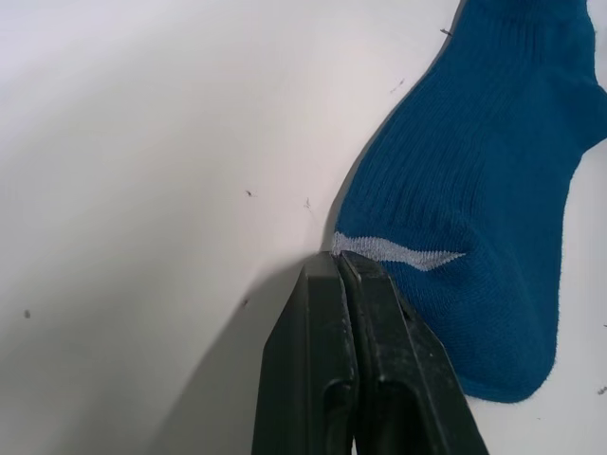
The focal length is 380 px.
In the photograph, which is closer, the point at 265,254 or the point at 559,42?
the point at 265,254

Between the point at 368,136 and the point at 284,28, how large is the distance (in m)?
0.05

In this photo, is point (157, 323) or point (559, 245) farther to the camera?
point (559, 245)

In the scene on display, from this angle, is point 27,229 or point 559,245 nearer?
point 27,229

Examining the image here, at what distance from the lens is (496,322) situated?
0.10 m

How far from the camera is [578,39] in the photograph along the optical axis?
0.16 meters

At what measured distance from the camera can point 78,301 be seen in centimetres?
8.1

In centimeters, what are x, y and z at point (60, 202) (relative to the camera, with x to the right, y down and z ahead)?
(-5.6, -0.6, 8.6)

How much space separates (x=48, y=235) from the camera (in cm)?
8.4

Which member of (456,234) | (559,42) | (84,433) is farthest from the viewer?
(559,42)

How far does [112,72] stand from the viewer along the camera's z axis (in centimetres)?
10.1

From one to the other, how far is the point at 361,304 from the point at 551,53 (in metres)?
0.16

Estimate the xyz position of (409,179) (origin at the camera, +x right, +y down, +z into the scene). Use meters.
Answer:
(0.032, -0.014, 0.110)

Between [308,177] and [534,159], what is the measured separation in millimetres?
89

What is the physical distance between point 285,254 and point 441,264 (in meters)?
0.04

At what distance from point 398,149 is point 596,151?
0.13 meters

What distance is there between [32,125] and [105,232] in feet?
0.10

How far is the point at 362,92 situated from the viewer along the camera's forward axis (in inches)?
5.06

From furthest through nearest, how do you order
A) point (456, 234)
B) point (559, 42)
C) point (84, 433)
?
point (559, 42)
point (456, 234)
point (84, 433)

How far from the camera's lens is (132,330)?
83mm

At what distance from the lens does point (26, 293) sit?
0.08 metres

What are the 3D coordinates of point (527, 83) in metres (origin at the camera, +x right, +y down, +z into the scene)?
(0.089, -0.056, 0.146)

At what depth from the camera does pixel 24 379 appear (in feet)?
0.24
